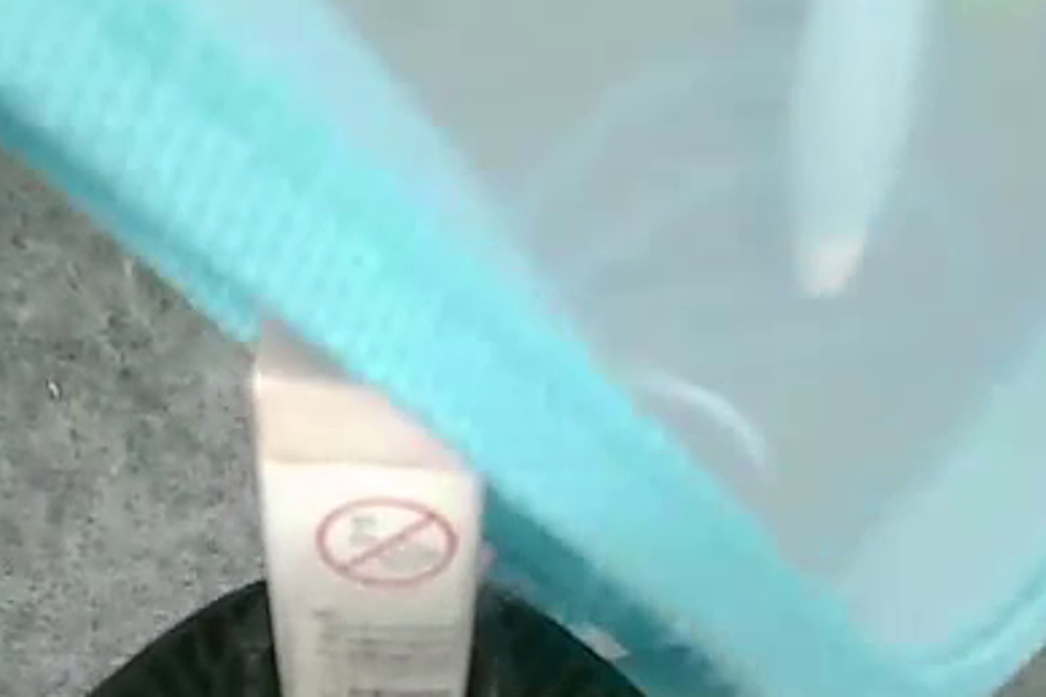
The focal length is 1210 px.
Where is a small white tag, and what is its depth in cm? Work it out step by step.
Pixel: (372, 684)
Edge pixels: (266, 581), (480, 567)
Apparent size = √((480 − 266)² + (581 − 567)²) = 214 px
Physical size ≈ 1.9 cm
Depth = focal length × physical size ÷ apparent size = 1210 × 1.9 ÷ 214 = 10.7 cm
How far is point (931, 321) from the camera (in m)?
0.20
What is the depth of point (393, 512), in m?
0.10
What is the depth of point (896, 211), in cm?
18.7
